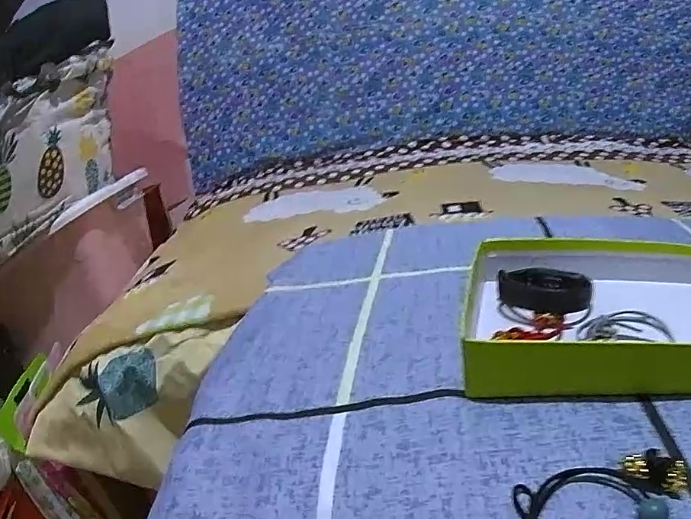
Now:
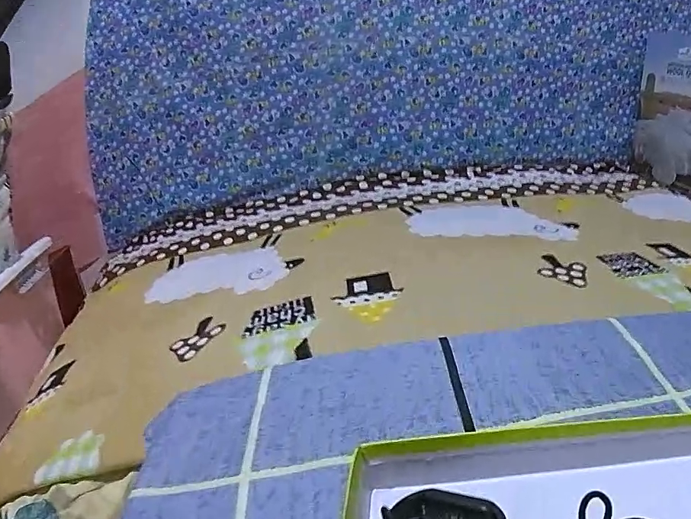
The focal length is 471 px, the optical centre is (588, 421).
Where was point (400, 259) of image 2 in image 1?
[487, 195]
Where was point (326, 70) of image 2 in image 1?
[412, 41]
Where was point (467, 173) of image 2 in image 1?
[542, 140]
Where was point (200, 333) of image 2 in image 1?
[306, 235]
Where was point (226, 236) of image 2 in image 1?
[319, 178]
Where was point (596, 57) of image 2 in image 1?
[660, 41]
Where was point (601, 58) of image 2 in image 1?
[665, 42]
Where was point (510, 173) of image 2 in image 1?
[582, 141]
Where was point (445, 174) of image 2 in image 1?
[522, 139]
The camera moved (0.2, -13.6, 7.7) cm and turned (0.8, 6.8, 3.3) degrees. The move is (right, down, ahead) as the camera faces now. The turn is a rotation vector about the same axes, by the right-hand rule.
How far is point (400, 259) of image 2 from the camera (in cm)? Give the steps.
Match in image 1: (487, 195)
Lens distortion: too large to triangulate
Estimated depth: about 69.1 cm
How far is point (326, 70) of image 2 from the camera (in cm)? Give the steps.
Match in image 1: (412, 41)
Lens distortion: too large to triangulate
Estimated depth: about 80.0 cm
